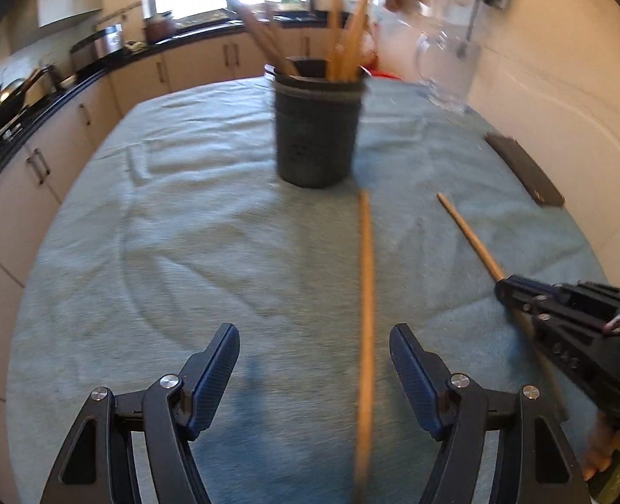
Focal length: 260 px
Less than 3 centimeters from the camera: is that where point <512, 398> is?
No.
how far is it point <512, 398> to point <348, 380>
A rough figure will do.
About 9 centimeters apart.
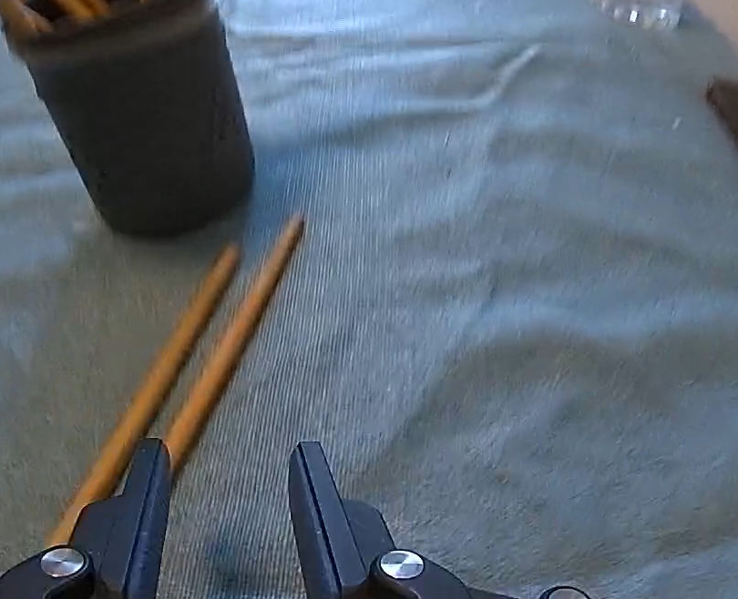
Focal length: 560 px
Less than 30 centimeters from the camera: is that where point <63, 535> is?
Yes.
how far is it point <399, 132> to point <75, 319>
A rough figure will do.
About 17 centimeters apart.
